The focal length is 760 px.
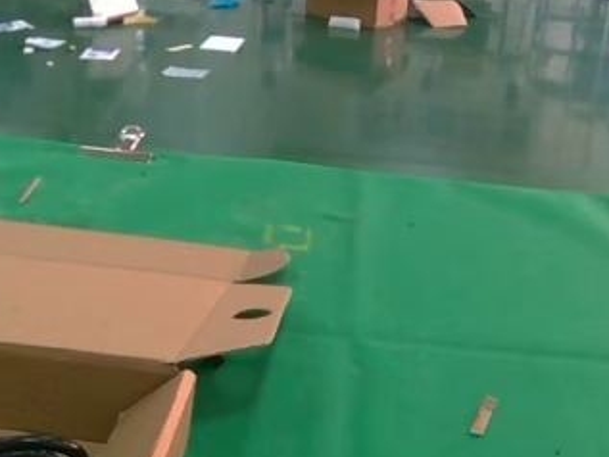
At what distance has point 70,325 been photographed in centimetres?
44.4

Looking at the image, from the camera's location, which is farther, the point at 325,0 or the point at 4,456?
the point at 325,0

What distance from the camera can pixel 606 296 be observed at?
0.58 meters

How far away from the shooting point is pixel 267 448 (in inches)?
16.66

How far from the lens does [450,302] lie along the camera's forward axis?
1.829 ft

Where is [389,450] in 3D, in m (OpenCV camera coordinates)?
(0.047, 0.123, 0.429)

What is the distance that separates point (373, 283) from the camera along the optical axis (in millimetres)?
574

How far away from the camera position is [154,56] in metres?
3.46

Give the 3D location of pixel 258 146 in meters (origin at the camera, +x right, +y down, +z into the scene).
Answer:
(-0.165, -0.297, 2.707)

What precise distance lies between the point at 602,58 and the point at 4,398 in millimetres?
3910

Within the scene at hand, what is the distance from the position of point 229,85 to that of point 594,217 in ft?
8.71

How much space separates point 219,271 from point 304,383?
13.1 centimetres

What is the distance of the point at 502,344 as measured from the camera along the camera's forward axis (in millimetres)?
517

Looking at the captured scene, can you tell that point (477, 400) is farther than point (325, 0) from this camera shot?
No

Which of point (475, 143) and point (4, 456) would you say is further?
point (475, 143)

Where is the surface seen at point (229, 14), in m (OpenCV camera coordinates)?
(-0.415, -1.190, 4.101)

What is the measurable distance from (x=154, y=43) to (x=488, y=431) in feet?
11.30

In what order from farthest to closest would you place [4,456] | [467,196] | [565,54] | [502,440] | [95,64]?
[565,54]
[95,64]
[467,196]
[502,440]
[4,456]

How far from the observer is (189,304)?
19.76 inches

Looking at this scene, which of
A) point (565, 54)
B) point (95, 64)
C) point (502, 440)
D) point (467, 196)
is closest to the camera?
point (502, 440)

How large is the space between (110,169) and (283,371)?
0.34 metres

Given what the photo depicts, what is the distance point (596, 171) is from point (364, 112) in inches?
36.34

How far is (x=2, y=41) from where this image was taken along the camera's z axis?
351.2cm
